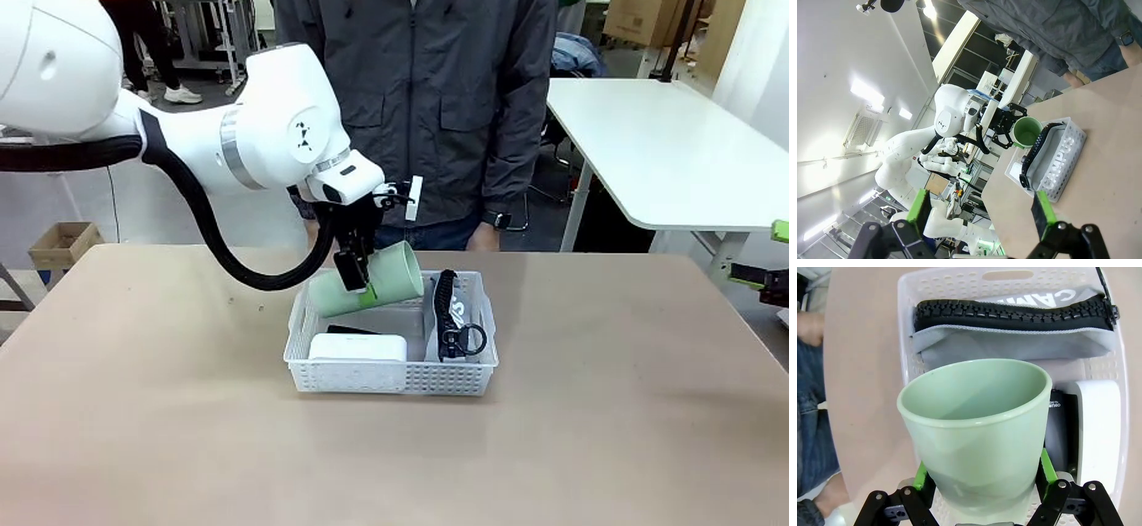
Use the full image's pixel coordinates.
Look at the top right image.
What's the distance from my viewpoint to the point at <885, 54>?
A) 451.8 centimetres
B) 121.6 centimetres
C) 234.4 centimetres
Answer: C
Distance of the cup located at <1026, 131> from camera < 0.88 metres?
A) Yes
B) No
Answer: A
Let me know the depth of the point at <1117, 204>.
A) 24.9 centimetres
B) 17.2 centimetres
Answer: A
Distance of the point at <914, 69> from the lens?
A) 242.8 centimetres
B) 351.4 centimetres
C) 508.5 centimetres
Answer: B
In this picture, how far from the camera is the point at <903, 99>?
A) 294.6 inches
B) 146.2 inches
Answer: B
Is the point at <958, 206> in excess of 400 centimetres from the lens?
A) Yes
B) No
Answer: B
